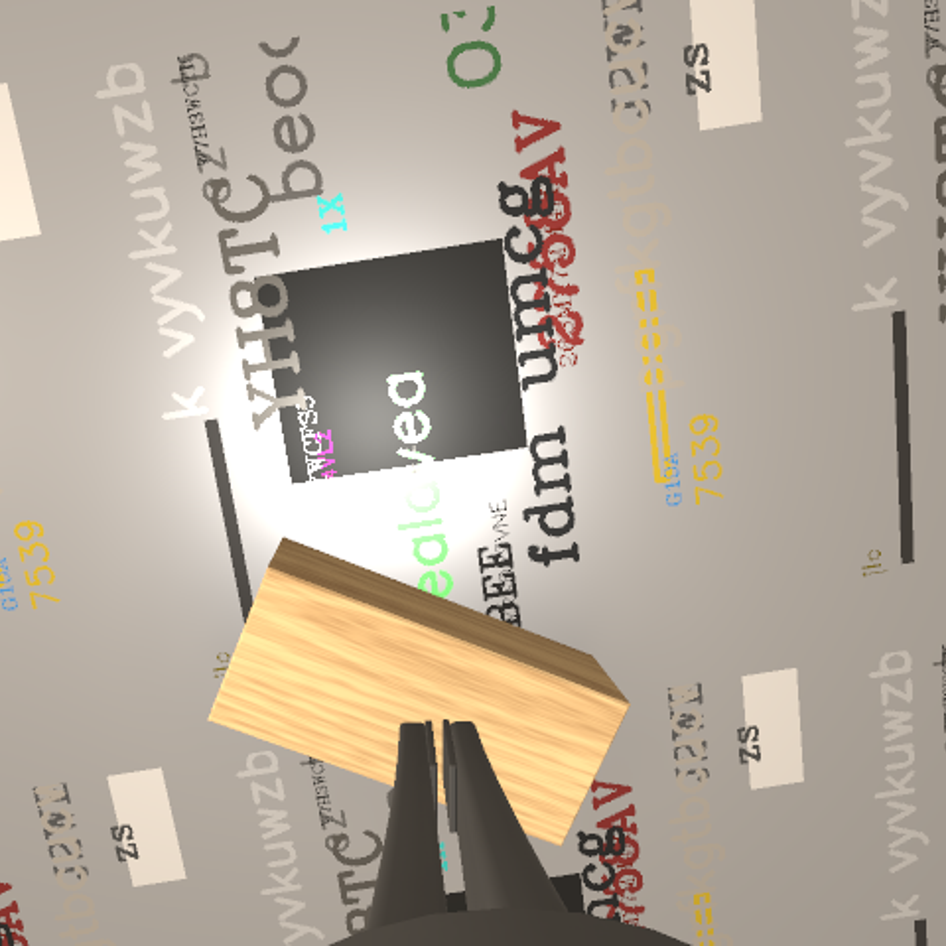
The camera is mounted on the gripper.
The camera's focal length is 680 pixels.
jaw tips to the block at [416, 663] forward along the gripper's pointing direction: 0.5 centimetres
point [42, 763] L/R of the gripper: Left
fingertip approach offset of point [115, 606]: 3.3 centimetres
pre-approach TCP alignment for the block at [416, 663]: Left by 0.5 centimetres, up by 1.9 centimetres
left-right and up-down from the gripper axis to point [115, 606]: Left by 8.8 centimetres, up by 2.4 centimetres
